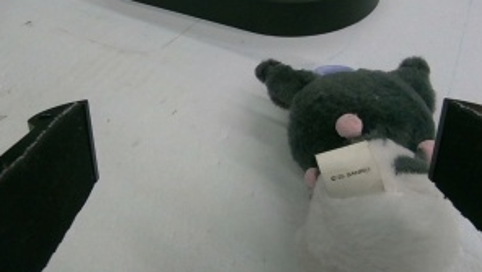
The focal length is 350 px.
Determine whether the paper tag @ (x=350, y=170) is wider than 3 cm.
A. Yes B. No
B.

